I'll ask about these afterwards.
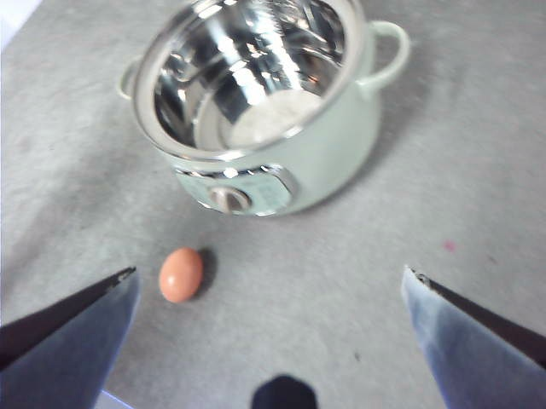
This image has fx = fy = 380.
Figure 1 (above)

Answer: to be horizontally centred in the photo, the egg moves right.
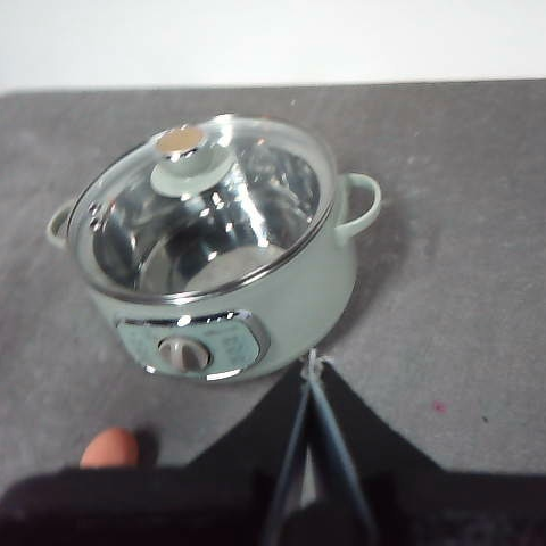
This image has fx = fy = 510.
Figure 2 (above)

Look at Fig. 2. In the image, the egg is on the left.
